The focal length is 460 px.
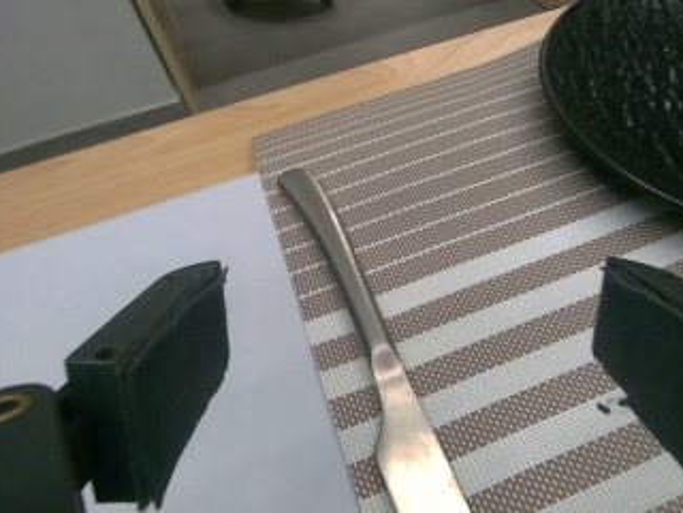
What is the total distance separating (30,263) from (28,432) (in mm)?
199

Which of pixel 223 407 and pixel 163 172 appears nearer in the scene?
pixel 223 407

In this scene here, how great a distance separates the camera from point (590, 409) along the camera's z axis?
0.148m

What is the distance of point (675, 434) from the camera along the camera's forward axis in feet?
0.236

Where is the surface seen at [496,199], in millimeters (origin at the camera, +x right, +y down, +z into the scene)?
(71, -26, 207)

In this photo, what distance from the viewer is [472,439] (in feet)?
0.488

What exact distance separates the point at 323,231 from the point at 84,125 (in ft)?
4.062

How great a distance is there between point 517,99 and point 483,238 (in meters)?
0.099

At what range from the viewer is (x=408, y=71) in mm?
308

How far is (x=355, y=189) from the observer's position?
22.4 cm

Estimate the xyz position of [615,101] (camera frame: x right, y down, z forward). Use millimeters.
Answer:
(132, -75, 215)

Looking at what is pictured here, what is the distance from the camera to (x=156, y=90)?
4.009 feet

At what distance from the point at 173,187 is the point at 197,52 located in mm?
1465

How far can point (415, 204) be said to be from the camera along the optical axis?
21.3 centimetres

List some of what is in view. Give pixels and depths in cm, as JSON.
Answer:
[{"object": "slim brushed-steel utensil handle", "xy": [380, 364], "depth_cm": 16.8}]

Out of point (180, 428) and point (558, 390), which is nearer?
point (180, 428)

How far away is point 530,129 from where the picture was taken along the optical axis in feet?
0.756

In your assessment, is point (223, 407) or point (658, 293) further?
point (223, 407)
